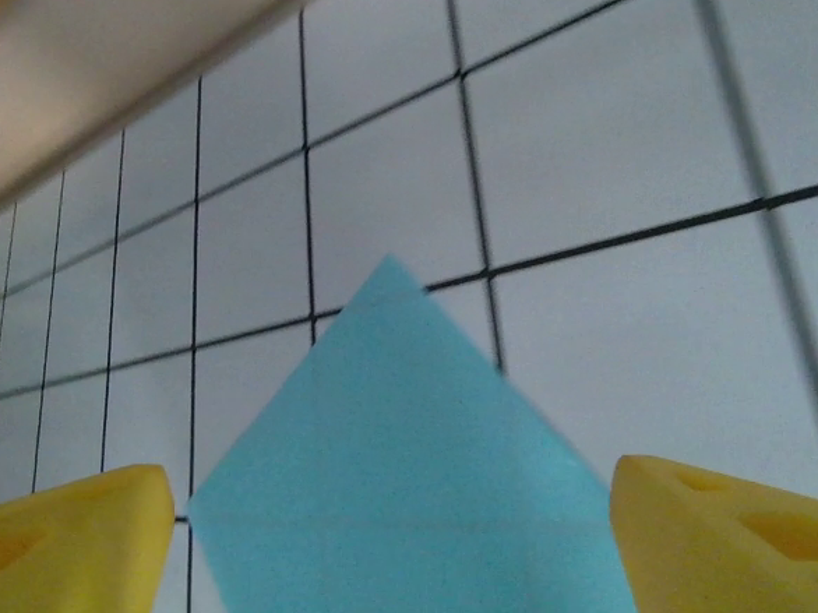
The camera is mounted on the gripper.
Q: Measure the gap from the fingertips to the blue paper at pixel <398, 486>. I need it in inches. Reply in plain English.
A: From the fingertips, the distance to the blue paper at pixel <398, 486> comes to 6.2 inches.
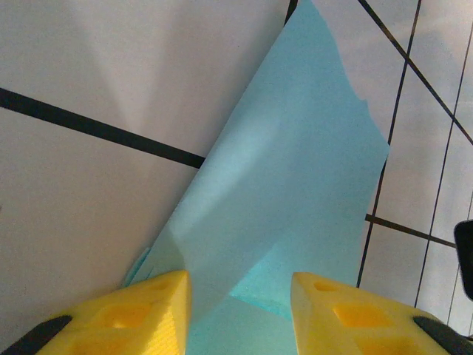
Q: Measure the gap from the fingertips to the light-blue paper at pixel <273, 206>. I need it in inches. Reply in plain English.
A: From the fingertips, the distance to the light-blue paper at pixel <273, 206> comes to 1.3 inches.
